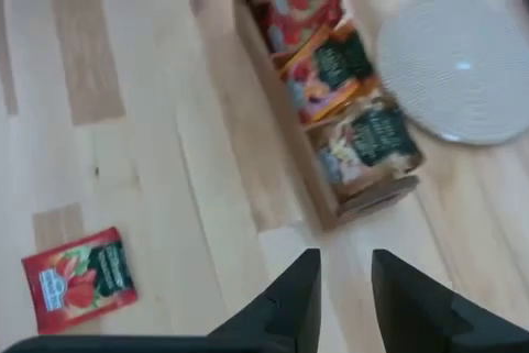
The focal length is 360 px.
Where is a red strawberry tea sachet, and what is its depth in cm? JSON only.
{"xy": [80, 282], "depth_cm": 28.6}
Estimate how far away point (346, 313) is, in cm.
30.9
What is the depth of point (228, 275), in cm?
30.6
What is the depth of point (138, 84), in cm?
34.8
